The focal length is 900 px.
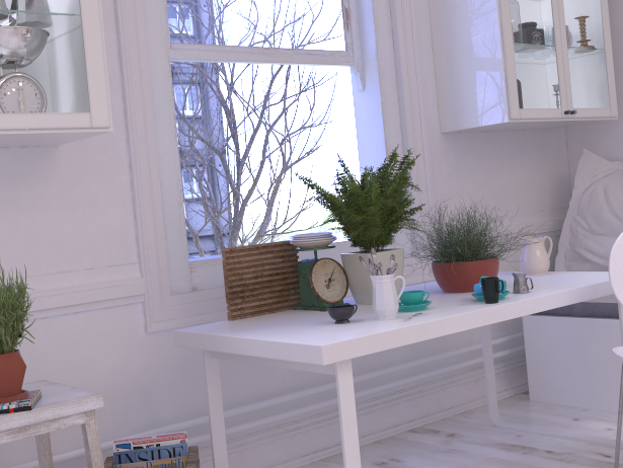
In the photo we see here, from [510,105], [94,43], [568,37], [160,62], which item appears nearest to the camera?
[94,43]

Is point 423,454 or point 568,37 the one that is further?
point 568,37

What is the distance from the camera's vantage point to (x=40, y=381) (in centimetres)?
263

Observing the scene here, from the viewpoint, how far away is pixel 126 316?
9.97ft

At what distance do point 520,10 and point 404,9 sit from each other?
50cm

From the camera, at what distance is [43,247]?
9.40 ft

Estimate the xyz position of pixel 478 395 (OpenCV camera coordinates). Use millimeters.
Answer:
(757, 731, 4077)

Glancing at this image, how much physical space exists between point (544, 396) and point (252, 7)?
209 centimetres

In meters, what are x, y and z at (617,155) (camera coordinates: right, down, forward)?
(1.51, -0.39, 4.39)

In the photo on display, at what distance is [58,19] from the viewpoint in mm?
2497

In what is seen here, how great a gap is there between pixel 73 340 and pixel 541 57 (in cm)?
229

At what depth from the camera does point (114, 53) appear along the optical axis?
3.04m

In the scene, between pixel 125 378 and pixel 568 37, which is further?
pixel 568 37

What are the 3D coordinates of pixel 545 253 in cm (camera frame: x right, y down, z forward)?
(90, 8, 344)

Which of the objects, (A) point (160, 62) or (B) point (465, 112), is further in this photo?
(B) point (465, 112)

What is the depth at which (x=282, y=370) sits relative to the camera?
3435mm

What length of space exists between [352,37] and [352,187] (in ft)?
4.08

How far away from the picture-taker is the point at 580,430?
3.49m

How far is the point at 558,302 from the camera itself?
2867 mm

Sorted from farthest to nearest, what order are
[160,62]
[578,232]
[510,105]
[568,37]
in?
[578,232] → [568,37] → [510,105] → [160,62]

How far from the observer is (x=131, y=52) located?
3.07 m

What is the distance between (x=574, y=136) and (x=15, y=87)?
9.98 feet

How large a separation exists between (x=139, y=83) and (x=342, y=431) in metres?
1.43
